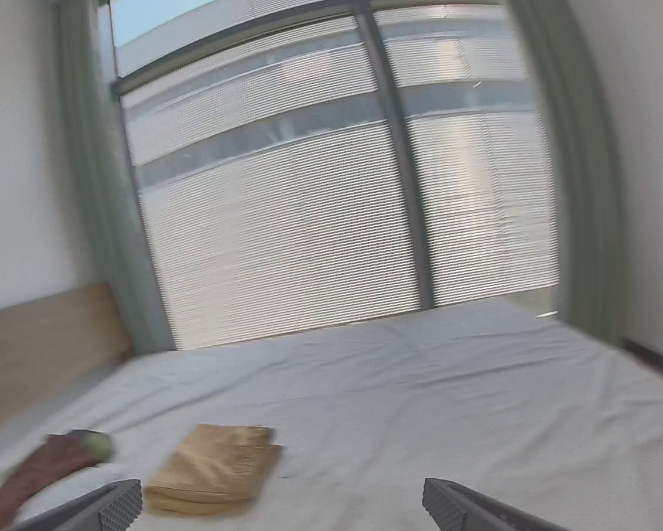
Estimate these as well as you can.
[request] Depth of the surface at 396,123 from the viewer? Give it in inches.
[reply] About 55.7 inches.
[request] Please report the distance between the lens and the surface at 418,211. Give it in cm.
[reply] About 144.7 centimetres.
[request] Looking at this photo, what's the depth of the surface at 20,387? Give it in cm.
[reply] About 69.6 centimetres.
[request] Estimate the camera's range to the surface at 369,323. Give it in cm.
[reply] About 138.7 centimetres.
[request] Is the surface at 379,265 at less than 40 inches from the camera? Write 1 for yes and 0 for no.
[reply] 0
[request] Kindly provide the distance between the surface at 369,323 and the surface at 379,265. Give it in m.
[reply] About 0.323 metres.
